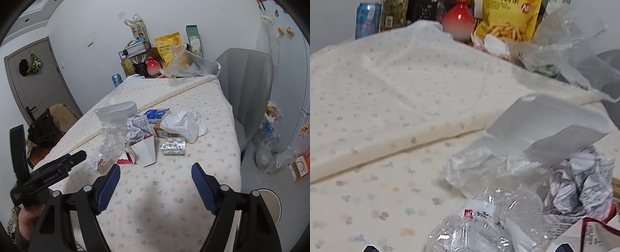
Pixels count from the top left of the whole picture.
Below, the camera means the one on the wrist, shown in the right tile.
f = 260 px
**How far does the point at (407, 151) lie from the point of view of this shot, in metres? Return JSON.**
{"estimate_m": 0.263}

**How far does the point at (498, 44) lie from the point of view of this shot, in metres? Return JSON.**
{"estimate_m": 0.746}

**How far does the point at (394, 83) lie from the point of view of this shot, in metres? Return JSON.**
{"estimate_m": 0.414}

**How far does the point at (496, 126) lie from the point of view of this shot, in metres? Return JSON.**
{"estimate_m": 0.180}

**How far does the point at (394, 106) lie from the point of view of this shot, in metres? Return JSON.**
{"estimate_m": 0.342}

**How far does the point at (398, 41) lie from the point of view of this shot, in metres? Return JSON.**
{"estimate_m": 0.500}

